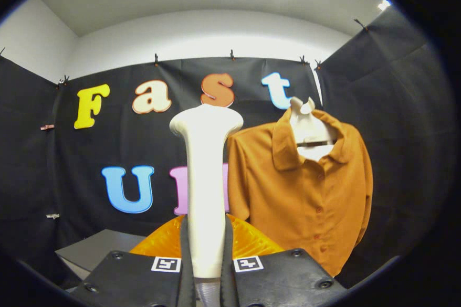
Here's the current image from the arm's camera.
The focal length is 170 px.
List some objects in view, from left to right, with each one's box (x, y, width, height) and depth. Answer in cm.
1. black curtain: [55, 58, 266, 187]; 88.5 cm
2. yellow letter F: [74, 84, 36, 45]; 88.3 cm
3. blue letter U: [101, 165, 53, 49]; 84.0 cm
4. cream letter A: [132, 80, 39, 34]; 95.2 cm
5. pink letter: [169, 163, 60, 52]; 87.3 cm
6. orange shirt: [227, 108, 146, 169]; 32.4 cm

